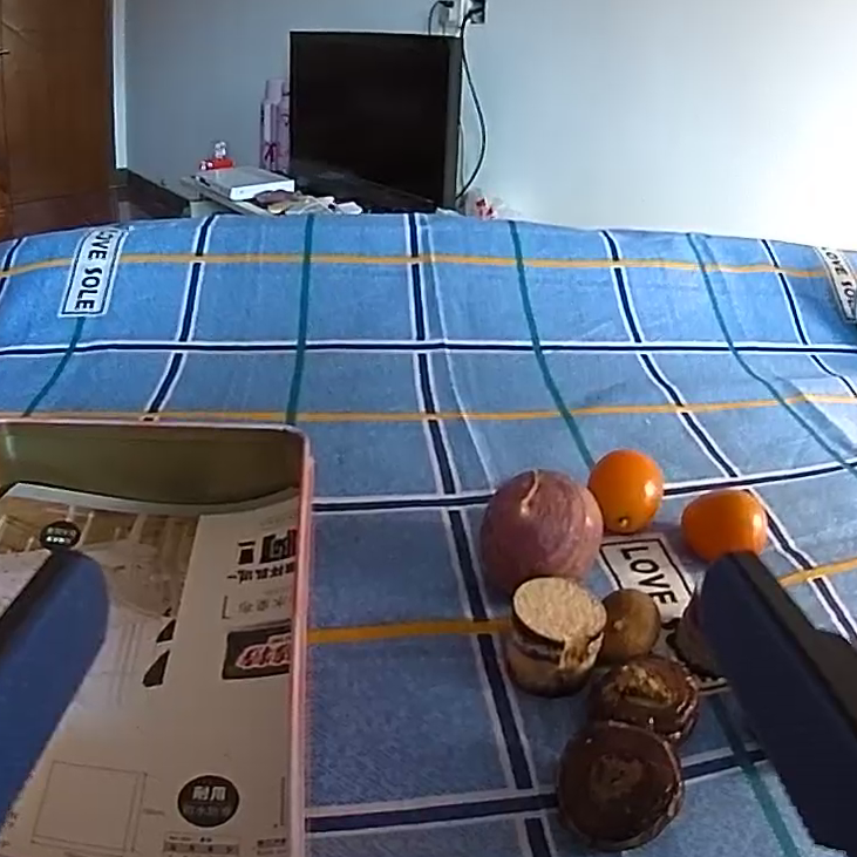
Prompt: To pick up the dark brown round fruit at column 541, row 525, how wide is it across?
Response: 4.7 centimeters

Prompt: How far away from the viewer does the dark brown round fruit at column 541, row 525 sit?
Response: 25.0 centimeters

